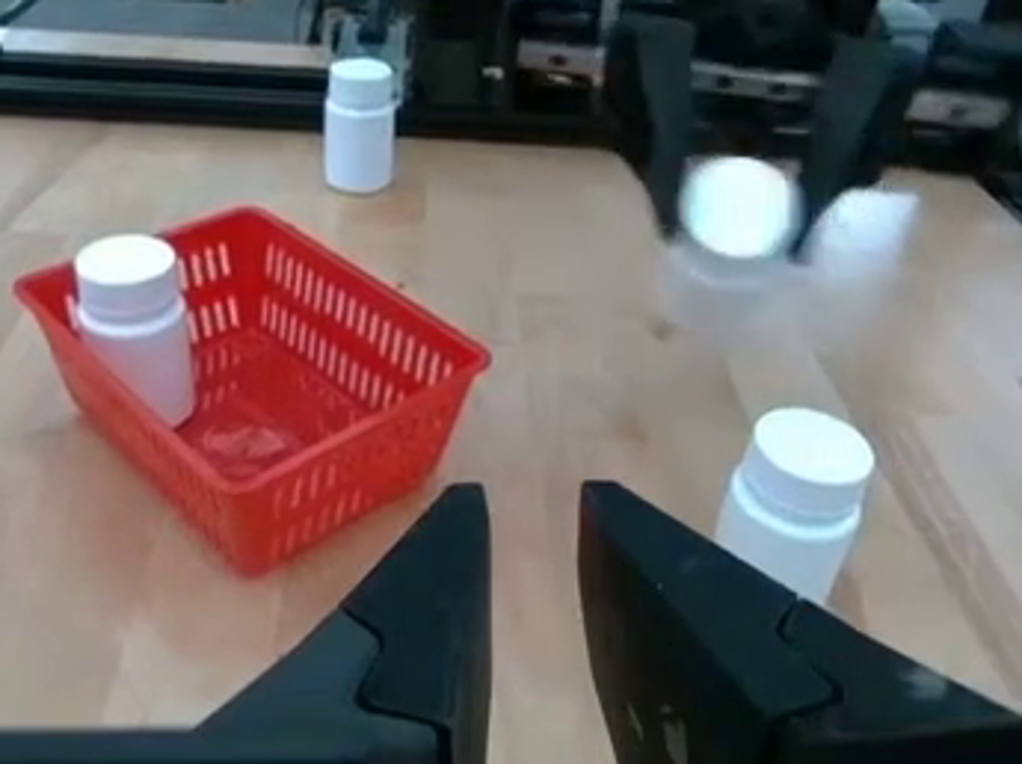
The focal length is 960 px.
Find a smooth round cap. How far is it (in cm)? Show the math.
Position in the image: (807, 466)
Edge pixels: (750, 446), (866, 484)
Size in the image = √((866 − 750)² + (484 − 446)²) = 122 px
True size ≈ 3.4 cm
Distance = focal length × true size ÷ size in the image = 960 × 3.4 ÷ 122 = 26.8 cm
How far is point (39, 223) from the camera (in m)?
0.523
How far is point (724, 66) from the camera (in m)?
0.339
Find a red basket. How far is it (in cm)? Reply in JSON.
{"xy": [333, 368], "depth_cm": 40.8}
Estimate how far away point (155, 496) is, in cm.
35.8
